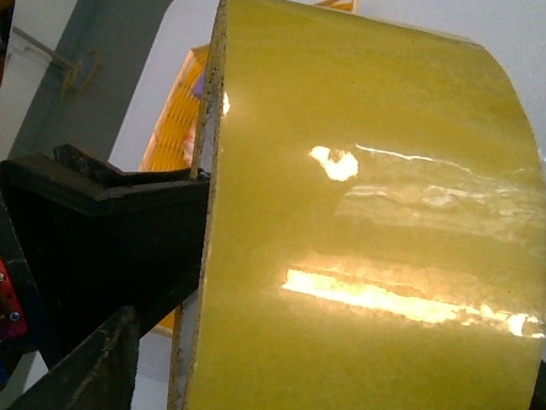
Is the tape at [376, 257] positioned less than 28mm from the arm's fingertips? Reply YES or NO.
NO.
